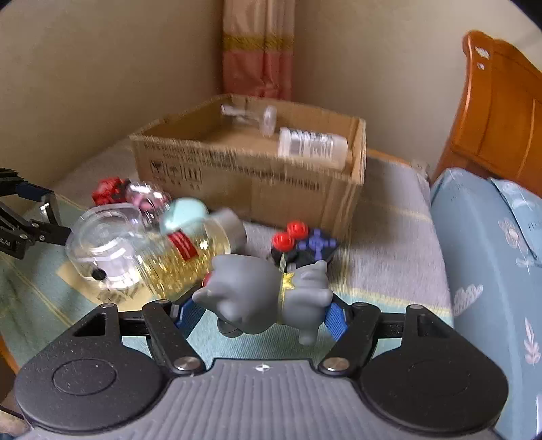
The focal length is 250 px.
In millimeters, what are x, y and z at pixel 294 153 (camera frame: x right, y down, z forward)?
(40, -97, 298)

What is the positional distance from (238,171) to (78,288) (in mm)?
194

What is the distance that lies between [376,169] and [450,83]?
84.0cm

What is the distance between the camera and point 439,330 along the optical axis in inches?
2.64

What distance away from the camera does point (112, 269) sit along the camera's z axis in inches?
7.41

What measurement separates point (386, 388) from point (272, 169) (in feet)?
0.65

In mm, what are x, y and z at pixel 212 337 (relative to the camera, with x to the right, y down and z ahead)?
(-37, 79, 177)

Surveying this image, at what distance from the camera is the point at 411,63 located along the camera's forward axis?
722 mm

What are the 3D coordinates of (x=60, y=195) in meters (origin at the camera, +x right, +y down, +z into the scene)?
(-0.302, -0.055, 0.287)

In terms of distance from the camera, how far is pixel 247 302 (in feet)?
0.38

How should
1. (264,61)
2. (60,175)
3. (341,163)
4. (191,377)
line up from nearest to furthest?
(191,377) → (341,163) → (60,175) → (264,61)

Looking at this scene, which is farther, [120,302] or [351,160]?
[351,160]

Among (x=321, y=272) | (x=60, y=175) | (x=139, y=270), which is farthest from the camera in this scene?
(x=60, y=175)

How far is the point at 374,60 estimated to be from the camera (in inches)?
30.82

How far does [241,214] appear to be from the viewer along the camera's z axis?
26.4 cm

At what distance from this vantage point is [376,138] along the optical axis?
39.35 inches

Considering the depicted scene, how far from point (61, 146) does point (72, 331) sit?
18.06 inches

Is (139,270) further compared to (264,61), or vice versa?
(264,61)

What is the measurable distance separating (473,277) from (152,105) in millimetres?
924

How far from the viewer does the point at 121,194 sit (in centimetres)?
25.8

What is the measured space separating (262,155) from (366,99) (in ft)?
3.16

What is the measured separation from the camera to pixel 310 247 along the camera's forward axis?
0.21m

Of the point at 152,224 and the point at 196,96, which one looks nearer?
the point at 152,224
